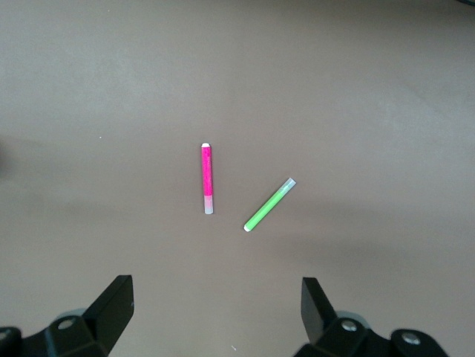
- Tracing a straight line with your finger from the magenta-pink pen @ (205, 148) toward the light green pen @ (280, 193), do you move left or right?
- Right.
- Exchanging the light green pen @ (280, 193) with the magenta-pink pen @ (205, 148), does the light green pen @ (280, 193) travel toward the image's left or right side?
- Left.
